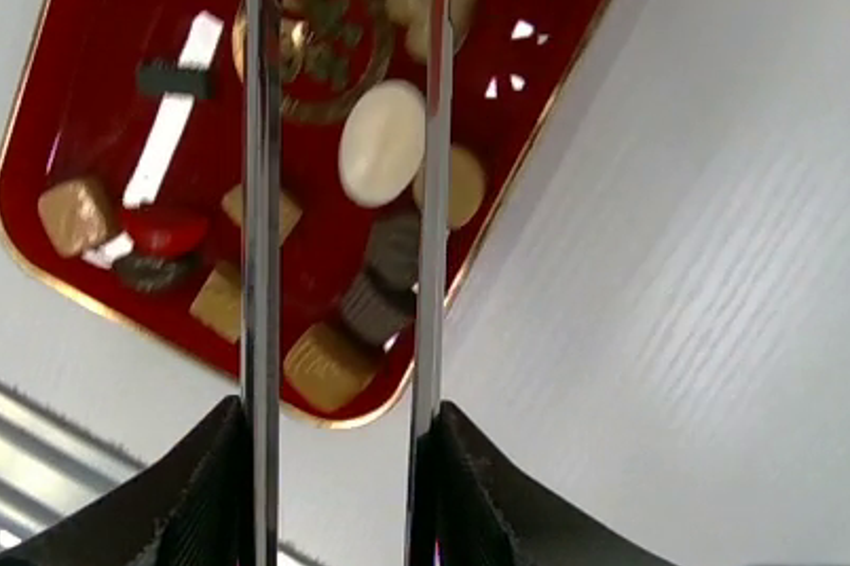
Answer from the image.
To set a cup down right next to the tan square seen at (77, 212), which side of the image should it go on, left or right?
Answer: left
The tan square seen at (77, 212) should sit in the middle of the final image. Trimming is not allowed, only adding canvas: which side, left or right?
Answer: left
